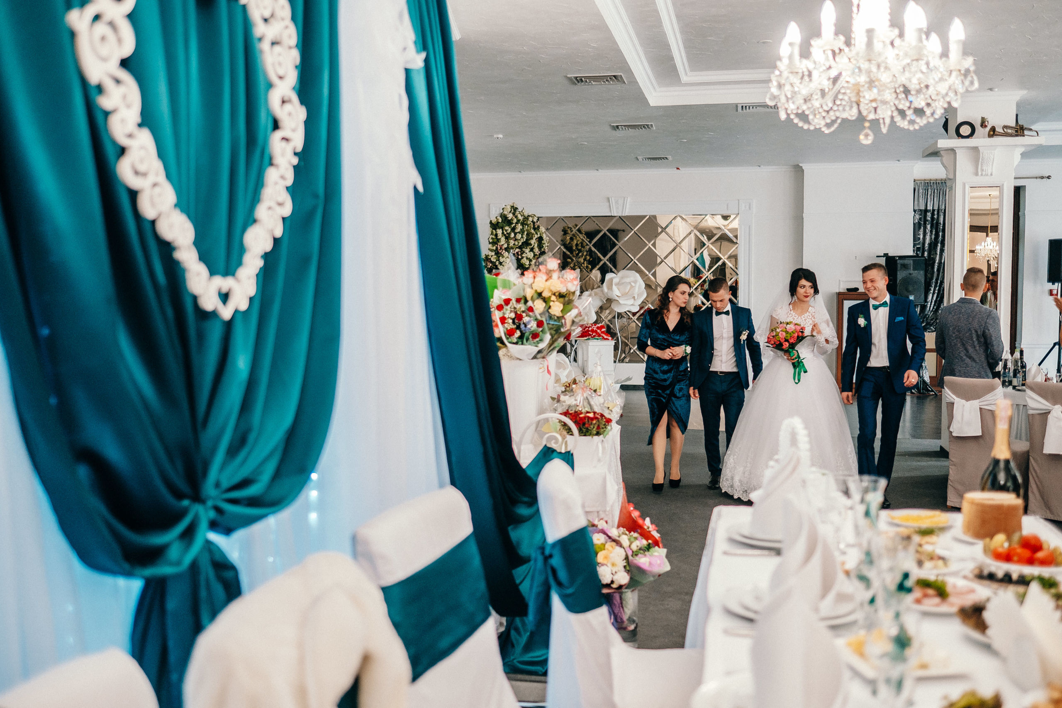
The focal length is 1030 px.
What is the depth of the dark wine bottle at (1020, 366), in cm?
815.0
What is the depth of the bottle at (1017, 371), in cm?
855.0
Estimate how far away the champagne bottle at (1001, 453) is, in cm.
233.0
